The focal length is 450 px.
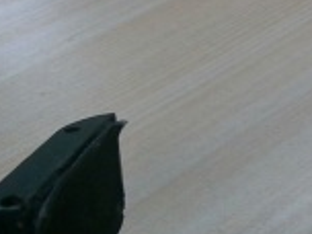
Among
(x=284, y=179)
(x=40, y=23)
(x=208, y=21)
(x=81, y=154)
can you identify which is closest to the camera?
(x=81, y=154)

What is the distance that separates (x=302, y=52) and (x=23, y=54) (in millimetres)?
116

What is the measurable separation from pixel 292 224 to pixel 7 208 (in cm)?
8.7

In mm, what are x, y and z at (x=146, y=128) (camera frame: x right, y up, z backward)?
(-3, -4, -163)

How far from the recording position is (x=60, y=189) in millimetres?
76

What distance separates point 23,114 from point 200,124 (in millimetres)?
67

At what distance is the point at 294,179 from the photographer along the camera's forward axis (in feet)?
0.449

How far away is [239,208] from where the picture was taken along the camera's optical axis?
0.136 metres

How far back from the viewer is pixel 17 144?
17.1cm

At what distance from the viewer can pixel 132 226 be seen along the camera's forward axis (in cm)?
14.0

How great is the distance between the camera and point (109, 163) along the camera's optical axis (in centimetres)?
9.6

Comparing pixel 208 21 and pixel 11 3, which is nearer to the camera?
pixel 208 21

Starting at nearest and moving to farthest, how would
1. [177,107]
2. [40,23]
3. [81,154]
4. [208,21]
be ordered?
[81,154] < [177,107] < [208,21] < [40,23]

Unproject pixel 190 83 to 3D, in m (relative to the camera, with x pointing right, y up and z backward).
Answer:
(0.013, 0.013, -0.173)

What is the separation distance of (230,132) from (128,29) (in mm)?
74

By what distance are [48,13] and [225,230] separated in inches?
5.40

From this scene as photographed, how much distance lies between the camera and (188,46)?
186 millimetres

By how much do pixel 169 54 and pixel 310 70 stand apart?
0.058 metres

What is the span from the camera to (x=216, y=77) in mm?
172

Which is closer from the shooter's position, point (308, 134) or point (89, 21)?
point (308, 134)

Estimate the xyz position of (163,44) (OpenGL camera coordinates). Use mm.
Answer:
(4, 31, -190)

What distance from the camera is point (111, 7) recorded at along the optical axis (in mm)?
212

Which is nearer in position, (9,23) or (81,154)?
(81,154)
